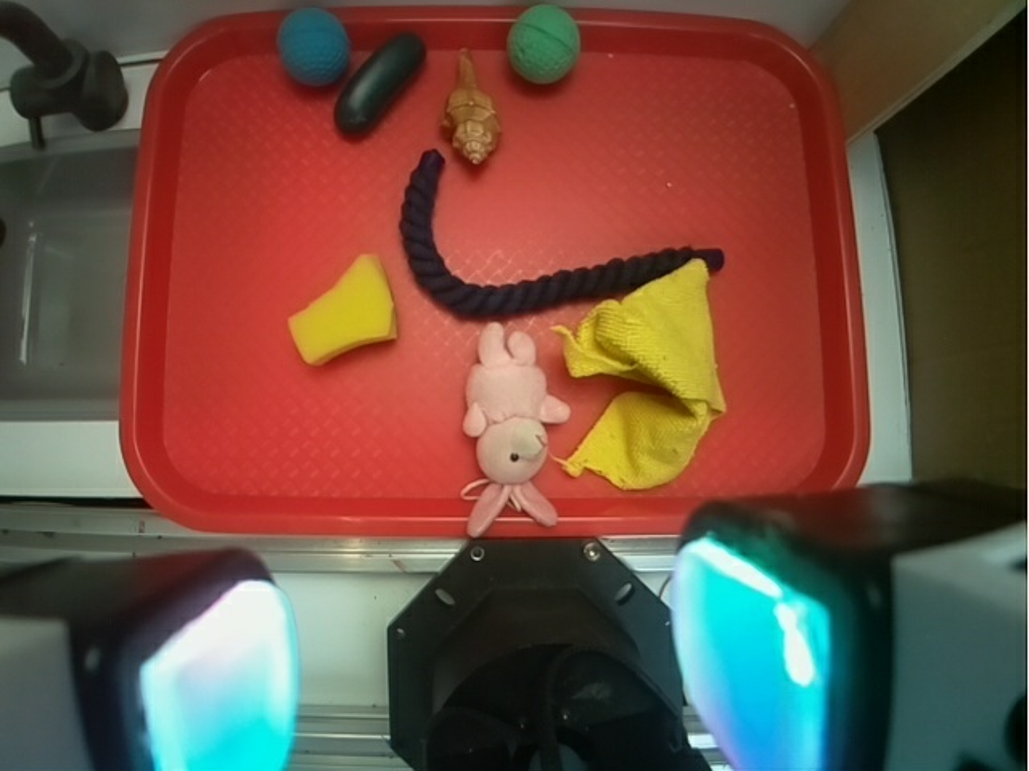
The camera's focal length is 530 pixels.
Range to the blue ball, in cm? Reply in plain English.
Around 27.3 cm.
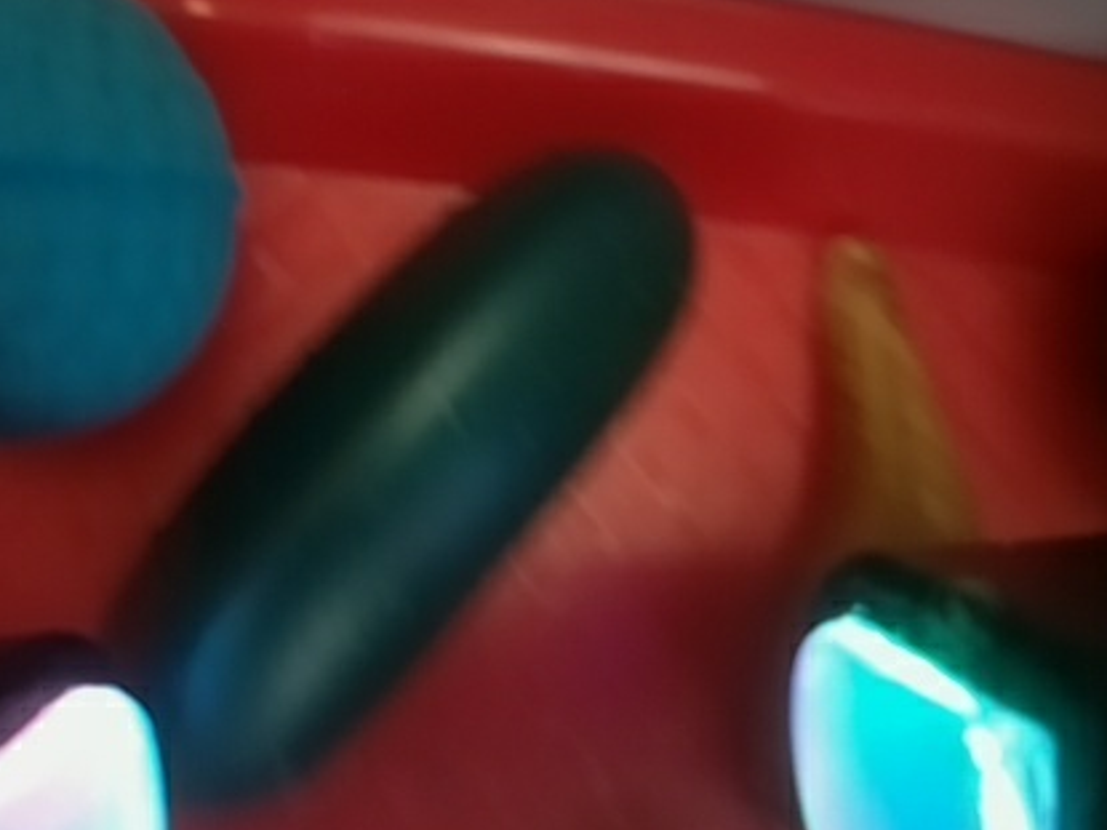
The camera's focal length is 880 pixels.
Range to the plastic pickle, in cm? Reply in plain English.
Around 6.8 cm.
